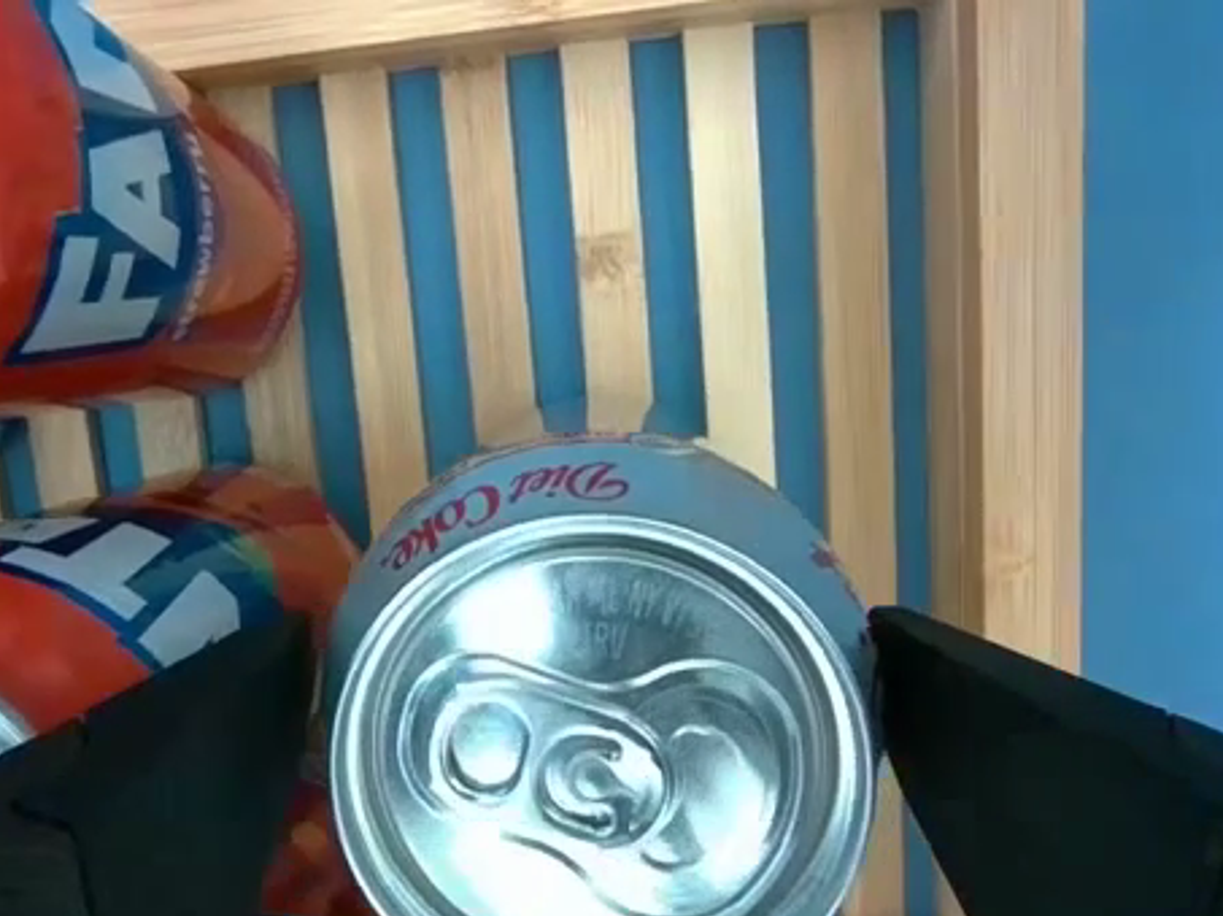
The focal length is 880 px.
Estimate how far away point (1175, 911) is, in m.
0.062
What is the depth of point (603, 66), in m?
0.184
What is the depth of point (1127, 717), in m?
0.073
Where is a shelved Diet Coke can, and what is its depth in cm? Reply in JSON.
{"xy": [600, 736], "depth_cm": 9.2}
